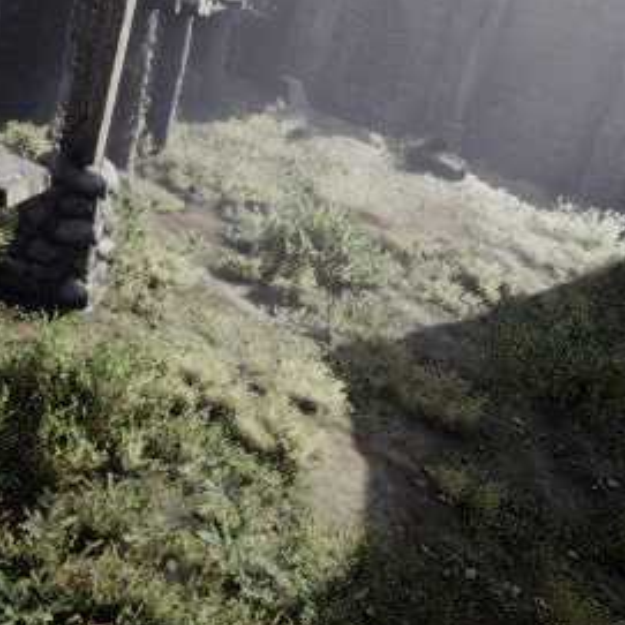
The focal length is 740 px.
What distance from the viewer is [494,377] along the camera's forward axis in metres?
8.75

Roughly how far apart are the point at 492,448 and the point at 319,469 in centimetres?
270

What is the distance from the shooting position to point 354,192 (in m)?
13.0

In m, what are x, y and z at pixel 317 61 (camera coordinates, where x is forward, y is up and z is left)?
(21.57, 7.69, -0.13)

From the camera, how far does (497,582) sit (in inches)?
186

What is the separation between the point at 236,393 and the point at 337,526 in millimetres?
1232

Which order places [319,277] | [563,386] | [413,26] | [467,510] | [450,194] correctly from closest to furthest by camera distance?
[467,510]
[563,386]
[319,277]
[450,194]
[413,26]

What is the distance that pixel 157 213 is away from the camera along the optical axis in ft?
32.8

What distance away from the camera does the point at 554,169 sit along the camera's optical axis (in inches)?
914

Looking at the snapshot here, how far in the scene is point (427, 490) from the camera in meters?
5.74

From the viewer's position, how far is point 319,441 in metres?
5.31

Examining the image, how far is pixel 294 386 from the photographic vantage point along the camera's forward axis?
6.01m

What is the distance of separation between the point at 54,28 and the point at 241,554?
33.6 ft

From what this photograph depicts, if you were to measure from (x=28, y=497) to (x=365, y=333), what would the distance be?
5050 millimetres

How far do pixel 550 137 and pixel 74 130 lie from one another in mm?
20122

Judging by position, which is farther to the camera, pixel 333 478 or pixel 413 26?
pixel 413 26

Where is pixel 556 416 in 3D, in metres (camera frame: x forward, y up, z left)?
(8.44, -1.07, -2.65)

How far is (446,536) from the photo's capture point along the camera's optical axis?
5122mm

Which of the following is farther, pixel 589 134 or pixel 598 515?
pixel 589 134

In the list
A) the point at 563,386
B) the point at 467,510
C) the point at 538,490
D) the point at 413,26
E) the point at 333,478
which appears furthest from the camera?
the point at 413,26

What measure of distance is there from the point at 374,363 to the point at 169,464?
373cm

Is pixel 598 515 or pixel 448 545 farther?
pixel 598 515

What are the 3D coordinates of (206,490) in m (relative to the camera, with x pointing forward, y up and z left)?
(4.42, -0.99, 0.62)
